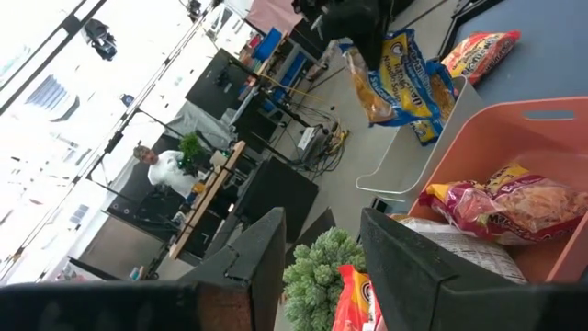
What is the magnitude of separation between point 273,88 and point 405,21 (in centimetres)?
173.9

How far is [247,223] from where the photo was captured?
8.800ft

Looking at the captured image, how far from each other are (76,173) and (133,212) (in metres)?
1.002

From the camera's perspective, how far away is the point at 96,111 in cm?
378.8

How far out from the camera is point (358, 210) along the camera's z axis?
213.1cm

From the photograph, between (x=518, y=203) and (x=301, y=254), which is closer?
(x=518, y=203)

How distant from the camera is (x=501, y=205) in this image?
26.1 centimetres

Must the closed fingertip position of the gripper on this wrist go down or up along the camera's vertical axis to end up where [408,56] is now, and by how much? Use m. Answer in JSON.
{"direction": "up", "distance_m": 0.164}

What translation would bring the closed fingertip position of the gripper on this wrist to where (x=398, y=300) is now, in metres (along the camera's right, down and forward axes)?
(0.016, 0.015, -0.034)

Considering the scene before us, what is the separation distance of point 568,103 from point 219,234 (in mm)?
2854

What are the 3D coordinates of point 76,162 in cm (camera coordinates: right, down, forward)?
(-280.4, -7.7, 375.5)

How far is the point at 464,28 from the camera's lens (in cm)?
63.5

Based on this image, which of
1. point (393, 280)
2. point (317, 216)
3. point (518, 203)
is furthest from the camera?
point (317, 216)

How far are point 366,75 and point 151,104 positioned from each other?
4.417 meters

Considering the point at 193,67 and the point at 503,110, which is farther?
the point at 193,67

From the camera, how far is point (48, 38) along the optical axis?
2.222 metres

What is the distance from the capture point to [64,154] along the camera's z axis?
367.8 centimetres

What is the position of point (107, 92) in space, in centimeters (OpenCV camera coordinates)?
(-245.9, -98.8, 384.2)

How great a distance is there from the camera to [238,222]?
2.844 metres

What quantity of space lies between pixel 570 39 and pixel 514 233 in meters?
0.317

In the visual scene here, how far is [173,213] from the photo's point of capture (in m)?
3.230

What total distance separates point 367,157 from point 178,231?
188.6cm

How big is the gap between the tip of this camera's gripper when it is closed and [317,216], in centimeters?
253.2

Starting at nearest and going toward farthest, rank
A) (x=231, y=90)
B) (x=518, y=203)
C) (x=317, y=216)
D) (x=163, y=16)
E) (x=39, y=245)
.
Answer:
1. (x=518, y=203)
2. (x=317, y=216)
3. (x=231, y=90)
4. (x=39, y=245)
5. (x=163, y=16)

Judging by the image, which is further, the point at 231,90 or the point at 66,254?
the point at 66,254

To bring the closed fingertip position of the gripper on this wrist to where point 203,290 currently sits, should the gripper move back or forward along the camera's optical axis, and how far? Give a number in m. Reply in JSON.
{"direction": "back", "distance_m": 0.073}

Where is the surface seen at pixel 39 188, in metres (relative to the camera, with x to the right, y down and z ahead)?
(-3.129, 0.252, 3.586)
